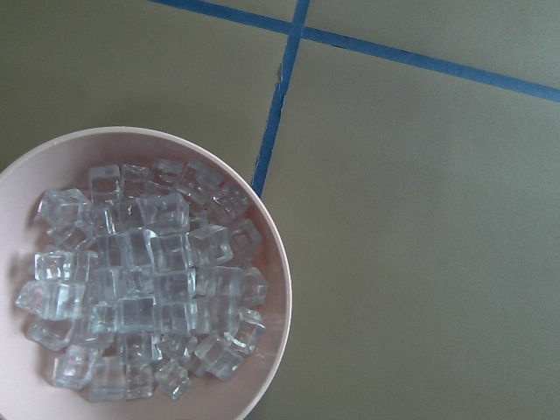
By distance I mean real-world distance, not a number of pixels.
Compute the norm of the vector from the spot at (440, 115) to the spot at (402, 353).
Roughly 7.8 in in a straight line.

The spot at (521, 246) is how far from the camera?
It's about 13.0 in away.

Can you tell how far the spot at (440, 115) is from the camera?
It's 13.0 in away.

What's the z-distance of the spot at (431, 104) from the camera?
The depth is 13.0 in.

